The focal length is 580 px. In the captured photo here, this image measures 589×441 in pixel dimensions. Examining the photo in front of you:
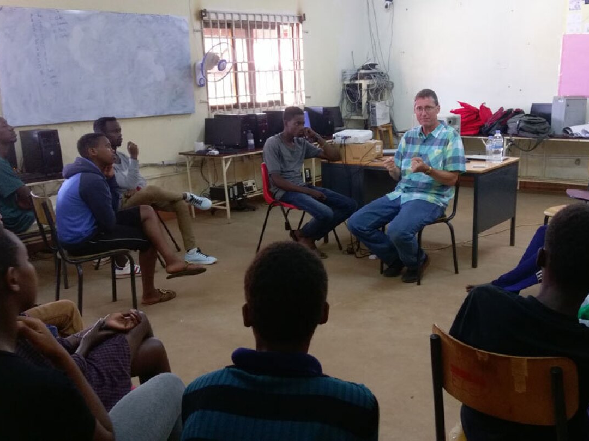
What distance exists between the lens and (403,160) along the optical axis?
412 centimetres

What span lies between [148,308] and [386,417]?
1.92m

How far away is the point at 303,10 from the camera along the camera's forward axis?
7219mm

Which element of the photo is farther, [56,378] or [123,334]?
[123,334]

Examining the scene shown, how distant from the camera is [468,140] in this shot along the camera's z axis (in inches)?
286

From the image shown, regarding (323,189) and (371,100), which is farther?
(371,100)

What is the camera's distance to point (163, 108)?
6026mm

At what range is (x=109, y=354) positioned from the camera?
179 centimetres

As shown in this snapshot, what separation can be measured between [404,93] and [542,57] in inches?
73.6

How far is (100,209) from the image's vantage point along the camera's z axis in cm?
344

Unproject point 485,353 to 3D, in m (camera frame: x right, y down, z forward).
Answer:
(0.42, 0.29, 1.25)

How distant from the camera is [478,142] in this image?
7.14 meters

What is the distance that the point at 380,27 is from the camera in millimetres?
7926

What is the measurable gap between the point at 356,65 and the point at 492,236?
3.92m

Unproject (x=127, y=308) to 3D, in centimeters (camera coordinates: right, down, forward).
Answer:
(-106, 56, 375)

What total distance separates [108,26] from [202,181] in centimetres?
183

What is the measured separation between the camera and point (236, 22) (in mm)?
6566

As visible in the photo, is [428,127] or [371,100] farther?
[371,100]

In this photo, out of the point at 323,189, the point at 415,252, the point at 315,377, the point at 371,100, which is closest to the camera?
the point at 315,377

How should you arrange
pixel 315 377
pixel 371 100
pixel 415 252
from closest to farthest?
pixel 315 377 < pixel 415 252 < pixel 371 100

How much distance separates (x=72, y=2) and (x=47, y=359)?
465 centimetres

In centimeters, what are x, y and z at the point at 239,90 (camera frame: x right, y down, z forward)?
(-63, -152, 677)

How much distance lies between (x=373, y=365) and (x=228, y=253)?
7.47ft
